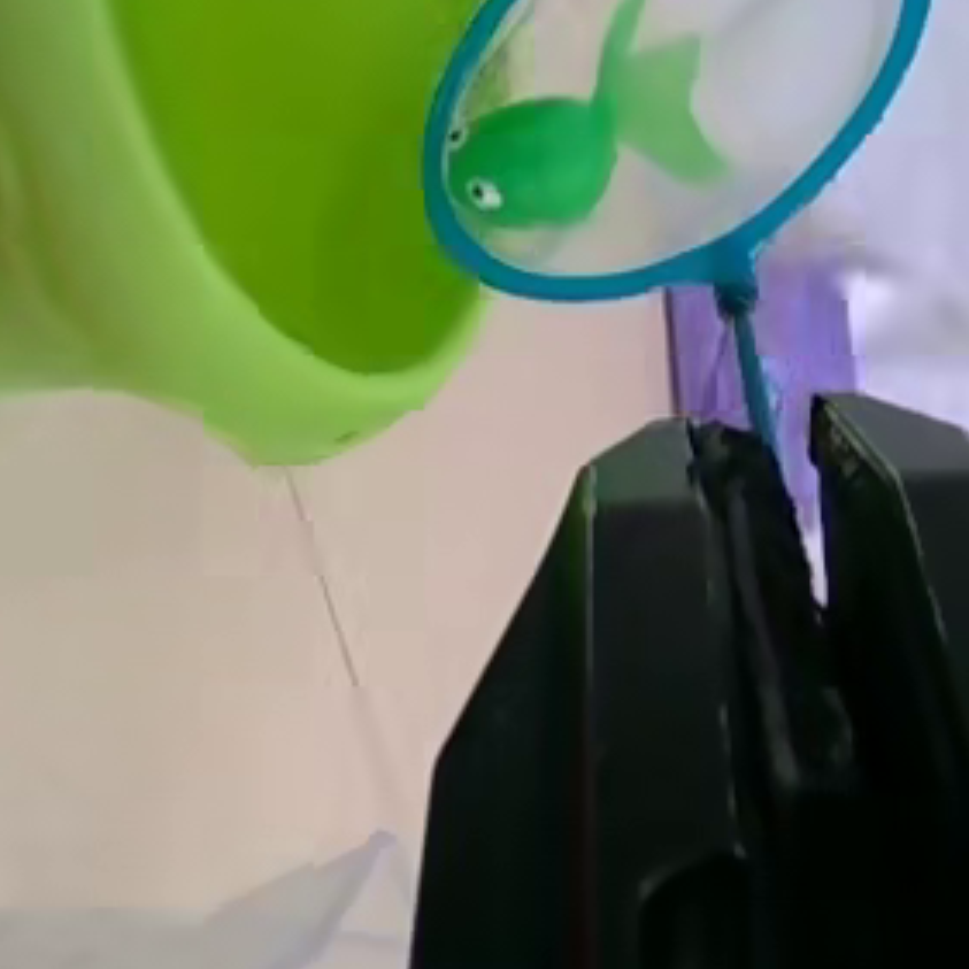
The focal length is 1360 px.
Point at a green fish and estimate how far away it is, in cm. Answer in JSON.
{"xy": [532, 160], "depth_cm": 17.7}
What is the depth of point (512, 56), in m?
0.181
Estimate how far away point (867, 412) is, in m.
0.090
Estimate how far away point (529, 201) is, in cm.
17.6
